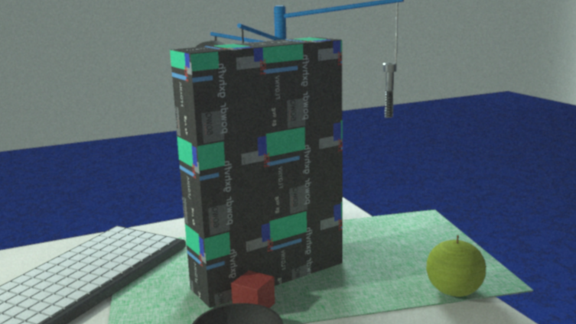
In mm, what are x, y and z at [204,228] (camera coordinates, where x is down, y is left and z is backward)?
(75, 94, -672)

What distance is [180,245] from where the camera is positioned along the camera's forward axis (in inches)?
33.48

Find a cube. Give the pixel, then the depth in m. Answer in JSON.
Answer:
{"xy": [254, 289], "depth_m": 0.669}

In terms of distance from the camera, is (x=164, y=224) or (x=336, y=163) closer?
(x=336, y=163)

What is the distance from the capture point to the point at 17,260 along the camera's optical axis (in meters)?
0.846

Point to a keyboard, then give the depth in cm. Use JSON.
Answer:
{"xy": [56, 292], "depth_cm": 71.4}

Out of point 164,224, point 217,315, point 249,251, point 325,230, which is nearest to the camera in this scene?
point 217,315

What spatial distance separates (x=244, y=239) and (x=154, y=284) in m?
0.147

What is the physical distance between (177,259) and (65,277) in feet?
0.487

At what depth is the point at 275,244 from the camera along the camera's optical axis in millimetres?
733

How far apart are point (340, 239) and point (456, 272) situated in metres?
0.167

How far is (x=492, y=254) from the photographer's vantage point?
8.913 feet

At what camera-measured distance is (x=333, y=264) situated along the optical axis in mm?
792

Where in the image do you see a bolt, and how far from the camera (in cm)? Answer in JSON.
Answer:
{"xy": [389, 87], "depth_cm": 82.9}

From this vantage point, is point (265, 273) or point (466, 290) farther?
point (265, 273)

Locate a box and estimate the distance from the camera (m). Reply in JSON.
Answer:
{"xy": [259, 160], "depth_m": 0.691}

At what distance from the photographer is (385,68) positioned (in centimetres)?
82.1

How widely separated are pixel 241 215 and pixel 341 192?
0.147 metres

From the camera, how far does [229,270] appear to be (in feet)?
2.309

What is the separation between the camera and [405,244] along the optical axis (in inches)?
33.55

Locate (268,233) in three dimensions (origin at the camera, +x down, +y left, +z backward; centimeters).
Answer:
(8.7, 2.3, -72.3)
